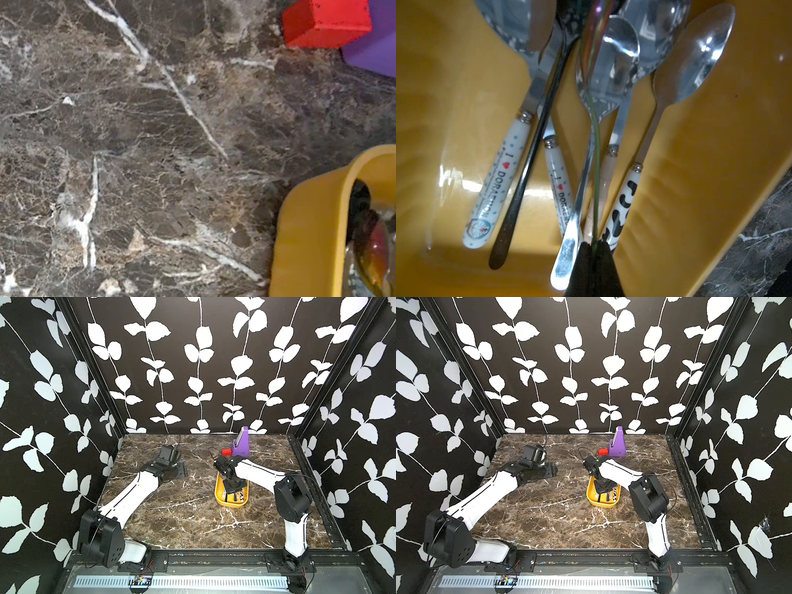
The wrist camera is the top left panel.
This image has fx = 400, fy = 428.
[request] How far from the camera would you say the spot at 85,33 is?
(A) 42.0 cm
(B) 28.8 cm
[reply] (B) 28.8 cm
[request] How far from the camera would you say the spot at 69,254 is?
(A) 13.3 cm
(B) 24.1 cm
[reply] (B) 24.1 cm
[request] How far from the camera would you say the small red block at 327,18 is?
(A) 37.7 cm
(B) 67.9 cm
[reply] (A) 37.7 cm
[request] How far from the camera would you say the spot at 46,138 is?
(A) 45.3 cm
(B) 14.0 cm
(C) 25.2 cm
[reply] (C) 25.2 cm
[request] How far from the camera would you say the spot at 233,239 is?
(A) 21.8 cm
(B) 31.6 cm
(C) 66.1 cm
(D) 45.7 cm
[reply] (B) 31.6 cm
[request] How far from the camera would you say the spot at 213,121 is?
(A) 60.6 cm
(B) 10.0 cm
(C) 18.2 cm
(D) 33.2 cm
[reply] (D) 33.2 cm
